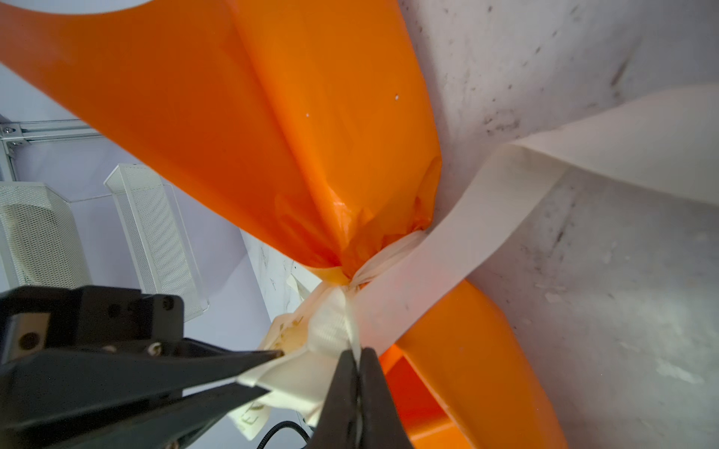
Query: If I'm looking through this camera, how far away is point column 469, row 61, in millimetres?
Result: About 107 mm
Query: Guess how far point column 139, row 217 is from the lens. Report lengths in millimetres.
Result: About 495 mm
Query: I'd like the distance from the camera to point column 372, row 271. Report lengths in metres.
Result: About 0.12 m
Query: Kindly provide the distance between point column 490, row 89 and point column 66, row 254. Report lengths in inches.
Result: About 28 in
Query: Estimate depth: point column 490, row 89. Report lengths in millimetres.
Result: About 104 mm
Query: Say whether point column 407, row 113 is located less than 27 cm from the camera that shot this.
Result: Yes
